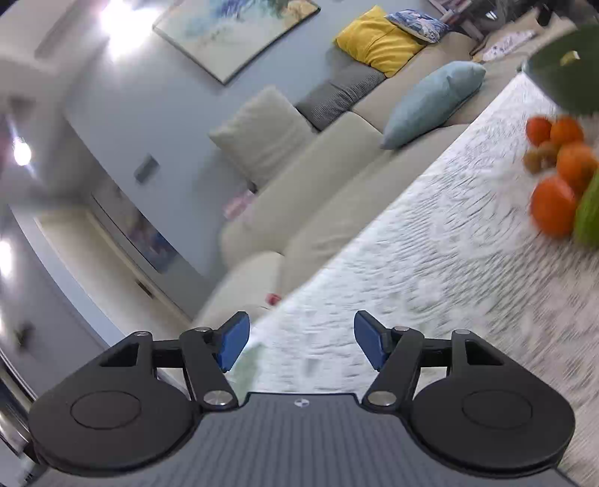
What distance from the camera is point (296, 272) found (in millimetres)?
766

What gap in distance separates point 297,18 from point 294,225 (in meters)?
1.28

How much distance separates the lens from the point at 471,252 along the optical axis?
250 mm

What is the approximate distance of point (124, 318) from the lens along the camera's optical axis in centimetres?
199.3

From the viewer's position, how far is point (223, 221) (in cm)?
154.4

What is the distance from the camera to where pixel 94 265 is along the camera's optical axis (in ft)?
6.80

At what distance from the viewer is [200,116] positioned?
141.0 cm

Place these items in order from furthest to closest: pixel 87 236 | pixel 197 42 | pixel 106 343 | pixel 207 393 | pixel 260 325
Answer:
pixel 87 236, pixel 106 343, pixel 197 42, pixel 260 325, pixel 207 393

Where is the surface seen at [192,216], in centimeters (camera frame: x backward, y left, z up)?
(-154.4, 63.2, 19.8)

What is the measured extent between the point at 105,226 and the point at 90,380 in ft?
10.80

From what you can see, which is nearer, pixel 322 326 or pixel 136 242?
pixel 322 326

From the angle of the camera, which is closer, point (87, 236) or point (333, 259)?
point (333, 259)

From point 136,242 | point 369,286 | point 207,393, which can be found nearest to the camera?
point 207,393

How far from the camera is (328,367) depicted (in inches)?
11.75

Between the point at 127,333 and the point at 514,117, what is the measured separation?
8.399 ft

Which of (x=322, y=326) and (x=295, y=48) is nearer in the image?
(x=322, y=326)

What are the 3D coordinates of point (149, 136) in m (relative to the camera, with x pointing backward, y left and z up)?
(-1.434, 0.928, 0.698)

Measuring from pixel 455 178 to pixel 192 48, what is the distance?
1.68 m

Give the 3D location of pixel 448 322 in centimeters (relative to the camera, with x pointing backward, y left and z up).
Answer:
(-21.0, -12.6, -6.2)

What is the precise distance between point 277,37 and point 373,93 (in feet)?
2.21

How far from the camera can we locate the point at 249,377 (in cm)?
43.4

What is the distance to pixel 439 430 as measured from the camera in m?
0.04

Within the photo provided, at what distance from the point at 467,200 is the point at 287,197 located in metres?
1.05
